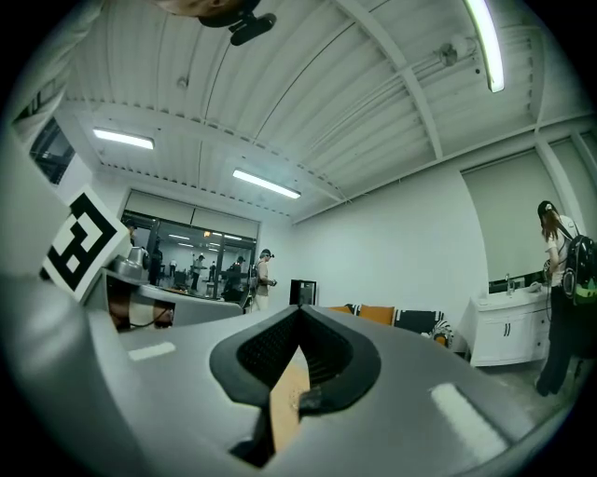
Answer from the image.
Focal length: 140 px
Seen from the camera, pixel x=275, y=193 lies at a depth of 3.0 m.
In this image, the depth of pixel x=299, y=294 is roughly 2.9 m.
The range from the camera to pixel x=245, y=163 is 2.1 m.
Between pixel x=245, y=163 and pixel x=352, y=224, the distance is 2.2 m.
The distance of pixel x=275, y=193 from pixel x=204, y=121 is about 1.9 m.
